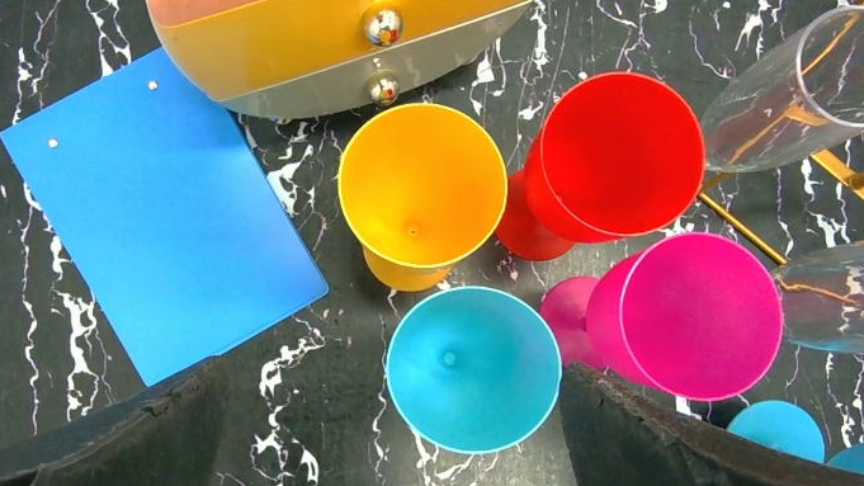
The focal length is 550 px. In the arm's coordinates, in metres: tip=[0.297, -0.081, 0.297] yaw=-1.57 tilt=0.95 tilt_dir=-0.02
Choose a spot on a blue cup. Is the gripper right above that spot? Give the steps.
Blue cup: pixel (773, 423)
Spot straight below the gripper: (390, 359)
Offset right in the picture ≈ 0.277 m
Offset up in the picture ≈ -0.049 m
Picture right, in the arm's axes = (cos(yaw), sin(yaw)) = (cos(-1.57), sin(-1.57)) = (0.001, -1.000)
Picture up, in the arm's axes = (-sin(yaw), cos(yaw)) = (1.000, 0.001)
Move = offset right × picture right + offset up × picture up = 0.277 × (0.001, -1.000) + (-0.049) × (1.000, 0.001) = (-0.049, -0.277) m
Target = tip + move = (0.297, -0.081) + (-0.049, -0.277) = (0.248, -0.358) m
Length of the move = √((-0.049)² + (-0.277)²) = 0.281 m
Lined up (within 0.02 m)? 0.281 ≥ 0.02, so no
